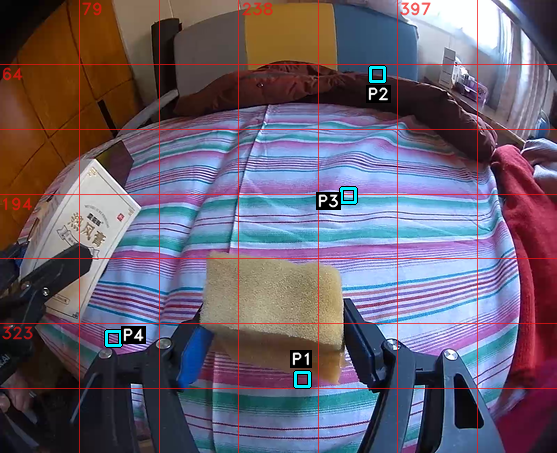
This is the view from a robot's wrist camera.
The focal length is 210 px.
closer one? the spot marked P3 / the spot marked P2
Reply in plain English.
That's the spot marked P3.

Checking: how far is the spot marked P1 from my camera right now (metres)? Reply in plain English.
The depth is 0.121m.

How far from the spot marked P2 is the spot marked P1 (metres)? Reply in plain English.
Best guess: 0.502m.

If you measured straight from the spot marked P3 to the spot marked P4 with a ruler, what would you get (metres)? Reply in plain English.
Estimated: 0.275m.

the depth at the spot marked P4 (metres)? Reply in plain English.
Roughly 0.141m from the viewpoint.

